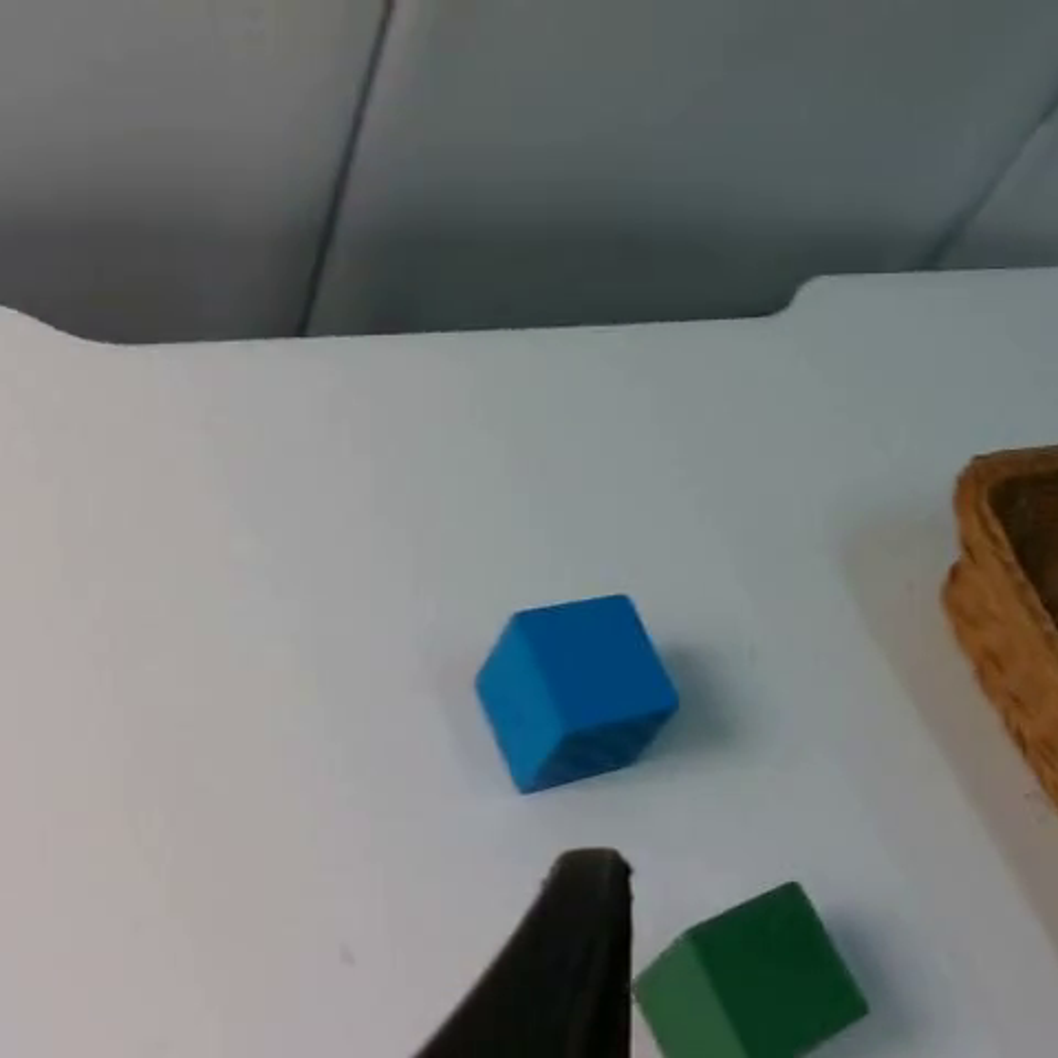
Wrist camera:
Is the list [the blue cube seen at 578,693, the green cube seen at 754,981] already sorted by image x from smallest to largest, with x growing rightward?
yes
After a horizontal mirror of the image, is the green cube seen at 754,981 found to the right or left of the blue cube seen at 578,693?
left
